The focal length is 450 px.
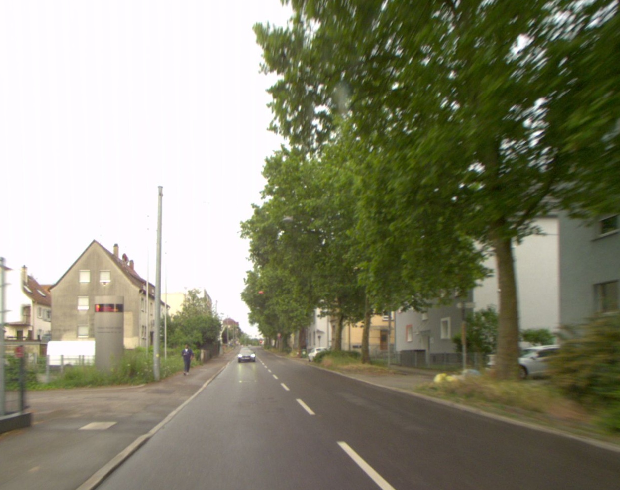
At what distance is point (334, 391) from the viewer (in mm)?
15656

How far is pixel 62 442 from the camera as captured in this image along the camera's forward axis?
6.83m

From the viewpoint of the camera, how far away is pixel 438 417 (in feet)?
32.8

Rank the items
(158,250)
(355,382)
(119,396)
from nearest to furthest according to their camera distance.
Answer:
(119,396), (355,382), (158,250)

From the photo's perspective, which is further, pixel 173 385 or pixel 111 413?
pixel 173 385

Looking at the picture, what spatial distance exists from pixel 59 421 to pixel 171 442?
3.51 meters

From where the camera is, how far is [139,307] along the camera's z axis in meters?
43.5

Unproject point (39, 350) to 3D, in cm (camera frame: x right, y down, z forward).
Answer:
(-2423, 896, 3630)

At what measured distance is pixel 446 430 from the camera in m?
8.70

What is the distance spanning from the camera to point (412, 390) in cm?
1483

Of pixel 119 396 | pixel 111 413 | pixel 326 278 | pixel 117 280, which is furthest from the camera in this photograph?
pixel 117 280

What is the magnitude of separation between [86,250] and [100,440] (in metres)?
41.5

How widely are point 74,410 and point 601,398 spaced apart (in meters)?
11.3

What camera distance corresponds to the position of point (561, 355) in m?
8.46

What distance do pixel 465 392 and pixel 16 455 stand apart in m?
9.89

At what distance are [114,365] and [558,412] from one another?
16758mm

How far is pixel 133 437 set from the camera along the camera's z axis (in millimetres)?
7516

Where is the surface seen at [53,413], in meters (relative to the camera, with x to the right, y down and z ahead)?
(-6.68, 4.23, 10.33)

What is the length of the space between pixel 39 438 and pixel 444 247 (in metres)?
12.3

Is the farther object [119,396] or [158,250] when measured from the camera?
[158,250]

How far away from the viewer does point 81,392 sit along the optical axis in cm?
1540

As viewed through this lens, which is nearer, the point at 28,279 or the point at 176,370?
the point at 176,370

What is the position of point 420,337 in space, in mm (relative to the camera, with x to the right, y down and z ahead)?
(9041, 7899, 39291)
